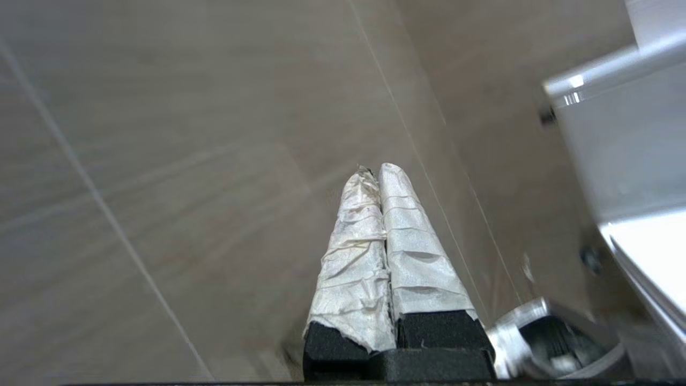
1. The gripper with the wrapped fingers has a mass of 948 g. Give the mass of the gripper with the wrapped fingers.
The gripper has a mass of 948 g.
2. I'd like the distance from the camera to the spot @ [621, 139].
~659 millimeters
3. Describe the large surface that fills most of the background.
It is a brownish-grey tiled surface with thin, pale lines between the tiles.
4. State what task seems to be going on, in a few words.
Unclear, perhaps just moving the gripper
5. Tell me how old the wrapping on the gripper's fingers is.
I can't tell the age of the wrapping from this photo.
